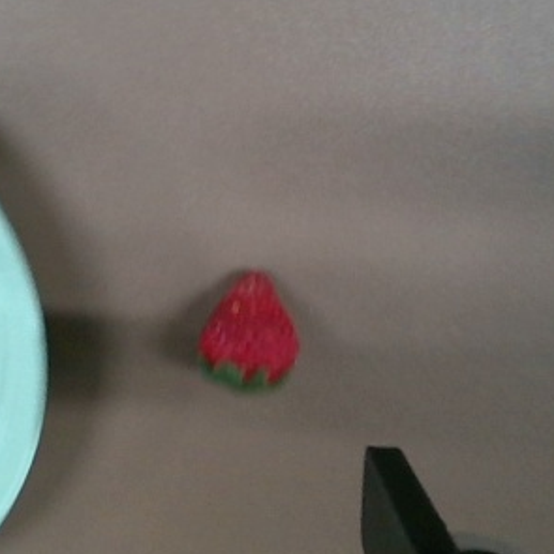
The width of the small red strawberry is 3 cm.
